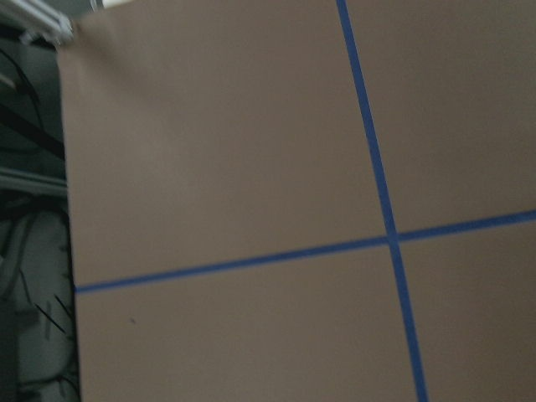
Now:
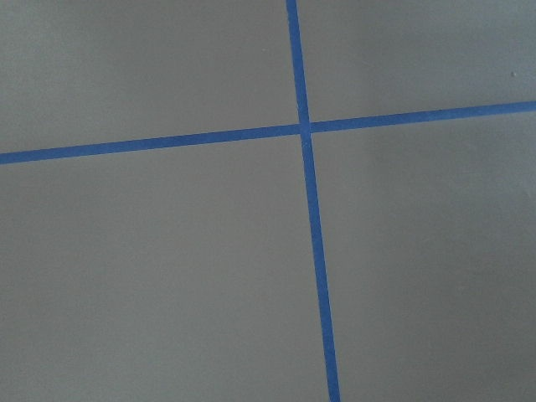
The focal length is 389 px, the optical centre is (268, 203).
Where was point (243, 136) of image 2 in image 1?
[337, 249]
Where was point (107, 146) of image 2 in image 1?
[226, 265]
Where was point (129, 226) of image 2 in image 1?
[248, 332]
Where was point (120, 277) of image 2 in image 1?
[244, 377]
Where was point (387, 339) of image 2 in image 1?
out of view
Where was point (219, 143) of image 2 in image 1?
[316, 257]
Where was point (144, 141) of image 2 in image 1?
[254, 259]
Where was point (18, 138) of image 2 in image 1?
[161, 263]
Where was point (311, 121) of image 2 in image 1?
[398, 230]
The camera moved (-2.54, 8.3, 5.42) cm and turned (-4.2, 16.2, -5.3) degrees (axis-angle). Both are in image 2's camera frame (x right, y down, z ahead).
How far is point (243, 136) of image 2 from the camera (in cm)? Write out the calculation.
Match in image 1: (337, 249)
Lens distortion: small
Corrected for the turn = (337, 249) rotated by (4.2, -16.2, 5.3) degrees = (223, 221)
Shift in y = 221 - 136 = 85 px
Pixels from centre = 221 - 203 = 18 px
Depth = (focal length * move down - pixels from centre * move ahead) / shift = (389 * 8.3 - 18 * 5.42) / 85 = (3228.7 - 97.56) / 85 = 3131.14 / 85 = 36.8 cm
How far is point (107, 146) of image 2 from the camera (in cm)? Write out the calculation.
Match in image 1: (226, 265)
Lens distortion: small
Corrected for the turn = (226, 265) rotated by (4.2, -16.2, 5.3) degrees = (104, 230)
Shift in y = 230 - 146 = 84 px
Pixels from centre = 230 - 203 = 27 px
Depth = (focal length * move down - pixels from centre * move ahead) / shift = (389 * 8.3 - 27 * 5.42) / 84 = (3228.7 - 146.34) / 84 = 3082.36 / 84 = 36.7 cm
